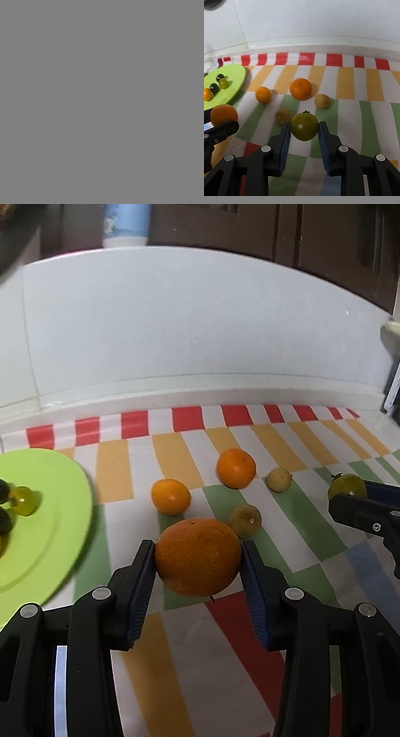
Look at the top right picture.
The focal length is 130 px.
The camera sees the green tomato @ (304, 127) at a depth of 111 millimeters.
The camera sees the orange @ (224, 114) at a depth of 133 millimeters.
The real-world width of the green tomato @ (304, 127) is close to 28 millimeters.
